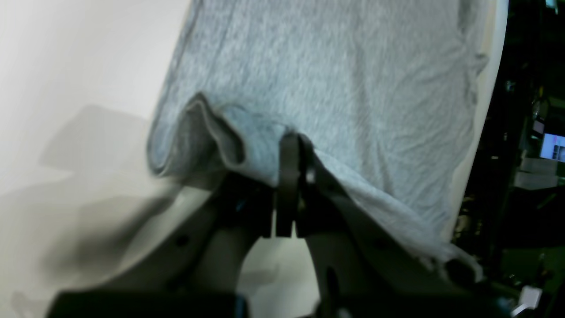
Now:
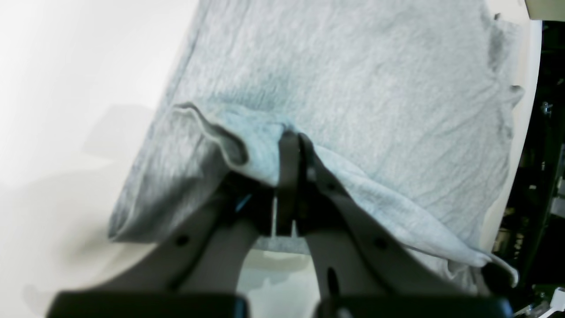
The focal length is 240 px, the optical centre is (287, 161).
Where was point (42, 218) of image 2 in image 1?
[93, 34]
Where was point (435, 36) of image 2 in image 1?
out of view
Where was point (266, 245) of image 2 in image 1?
hidden
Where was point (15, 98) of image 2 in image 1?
out of view
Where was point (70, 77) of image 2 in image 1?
out of view
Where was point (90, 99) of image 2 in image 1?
out of view
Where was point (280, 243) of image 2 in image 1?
hidden
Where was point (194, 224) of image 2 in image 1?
on the gripper
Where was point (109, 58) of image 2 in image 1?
out of view
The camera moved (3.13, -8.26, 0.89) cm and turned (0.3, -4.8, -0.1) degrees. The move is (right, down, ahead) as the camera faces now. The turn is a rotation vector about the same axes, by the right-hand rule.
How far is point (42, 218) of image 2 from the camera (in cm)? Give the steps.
Match in image 1: (93, 34)
Lens distortion: small
Corrected for the turn = (93, 34) rotated by (-0.3, 4.8, 0.1) degrees = (125, 43)
Shift in y = 43 - 218 = -175 px
Pixels from centre = 43 - 161 = -118 px
Depth = (focal length * move down - pixels from centre * move ahead) / shift = (240 * (-8.26) - (-118) * 0.89) / (-175) = (-1982.4 - (-105.02)) / (-175) = -1877.38 / (-175) = 10.7 cm
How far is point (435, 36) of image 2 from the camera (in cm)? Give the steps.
Match in image 1: out of view, so can't triangulate
Estimated depth ~ 26.7 cm
